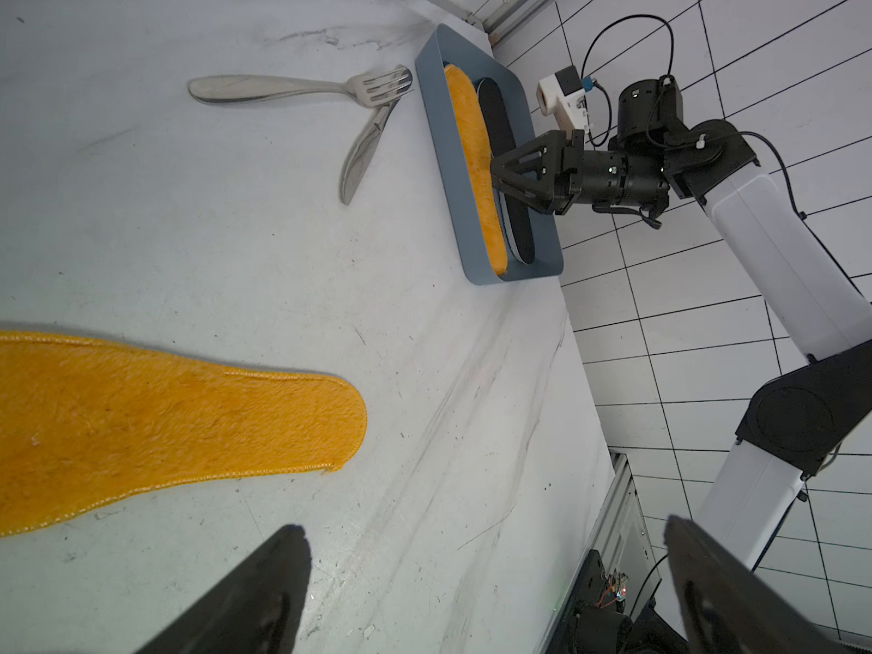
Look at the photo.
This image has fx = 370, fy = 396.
The remaining forward travel before the fingers are even with the metal utensil at column 377, row 89 is 0.351 metres.
In the gripper's own frame, the metal utensil at column 377, row 89's up/down displacement from the approach line is 0.121 metres up.
To reach the knife at column 363, row 148, the hand has to go left.
To point right at the knife at column 363, row 148, the image-frame shift for the gripper is up.
Along the tool axis, the orange insole at column 76, row 423 sits beyond the tool tip by 0.070 metres.
The TCP must translate sideways to align with the orange insole at column 76, row 423, by 0.185 metres to the left.
The forward distance from the fingertips along the approach axis to the knife at column 363, row 148 is 0.303 metres.
